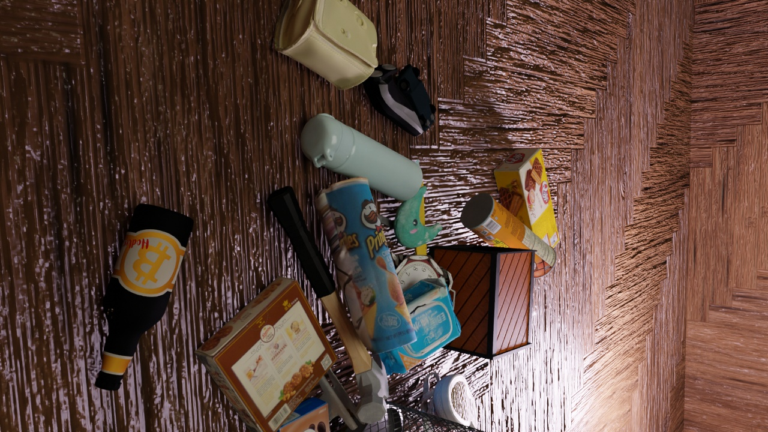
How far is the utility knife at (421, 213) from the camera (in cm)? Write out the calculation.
Opposite edges: (418, 159), (418, 255)
True span parallel to the image plane ~ 16.2 cm
Span in pixels = 255 - 159 = 96 px
Focal length ~ 550 px
Depth = focal length * true span / span in pixels = 550 * 16.2 / 96 = 92.8 cm
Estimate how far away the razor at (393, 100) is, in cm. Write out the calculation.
Opposite edges: (383, 64), (415, 136)
True span parallel to the image plane ~ 12.0 cm
Span in pixels = sqrt((415 - 383)**2 + (136 - 64)**2) = 79 px
Depth = focal length * true span / span in pixels = 550 * 12.0 / 79 = 83.5 cm
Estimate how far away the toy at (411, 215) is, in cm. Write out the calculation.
Opposite edges: (406, 200), (424, 244)
True span parallel to the image plane ~ 7.7 cm
Span in pixels = sqrt((424 - 406)**2 + (244 - 200)**2) = 48 px
Depth = focal length * true span / span in pixels = 550 * 7.7 / 48 = 88.2 cm
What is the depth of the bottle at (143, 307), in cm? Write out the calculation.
Opposite edges: (167, 209), (104, 390)
True span parallel to the image plane ~ 19.3 cm
Span in pixels = sqrt((167 - 104)**2 + (390 - 209)**2) = 192 px
Depth = focal length * true span / span in pixels = 550 * 19.3 / 192 = 55.3 cm
